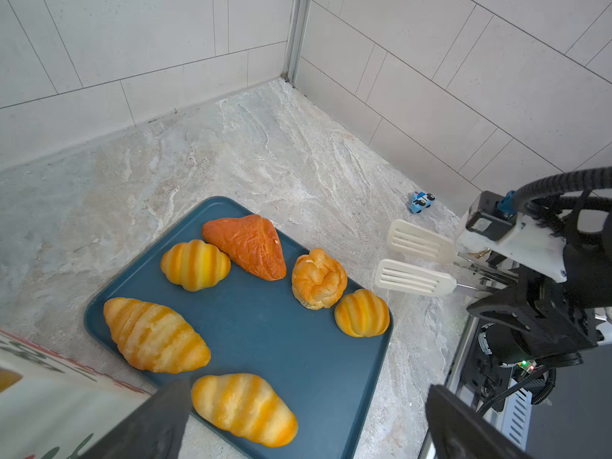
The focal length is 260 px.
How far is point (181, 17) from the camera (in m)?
0.481
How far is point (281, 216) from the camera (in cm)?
49.4
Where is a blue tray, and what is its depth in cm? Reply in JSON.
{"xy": [269, 338], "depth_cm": 37.0}
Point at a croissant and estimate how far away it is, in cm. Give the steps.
Pixel: (160, 345)
Opposite edges: (110, 328), (209, 350)
Size in the image = sqrt((209 - 110)**2 + (350 - 328)**2) = 101 px
Actual size ~ 11.7 cm
Depth = focal length * actual size / size in the image = 260 * 11.7 / 101 = 30.1 cm
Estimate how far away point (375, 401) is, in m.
0.372
